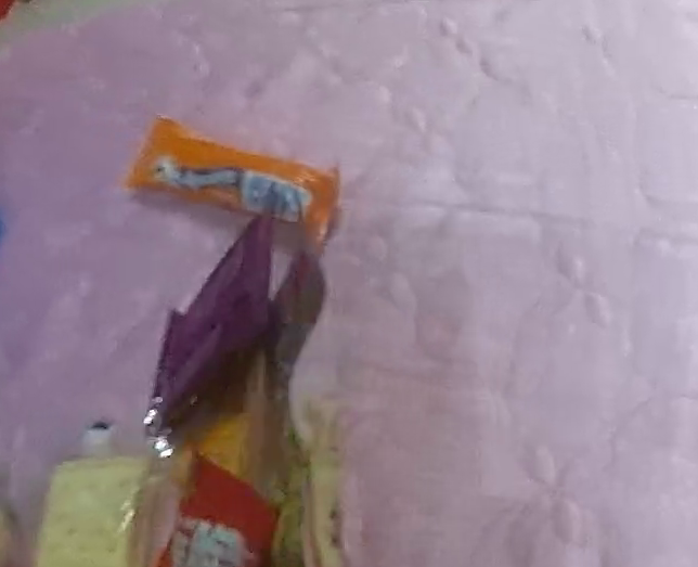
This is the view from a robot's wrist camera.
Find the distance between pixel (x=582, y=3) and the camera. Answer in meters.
0.31
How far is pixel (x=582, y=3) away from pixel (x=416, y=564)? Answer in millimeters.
286
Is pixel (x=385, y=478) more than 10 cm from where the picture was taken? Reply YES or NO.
YES
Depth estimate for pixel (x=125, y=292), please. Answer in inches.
11
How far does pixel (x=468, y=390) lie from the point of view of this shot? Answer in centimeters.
21
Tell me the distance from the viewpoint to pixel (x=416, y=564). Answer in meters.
0.18
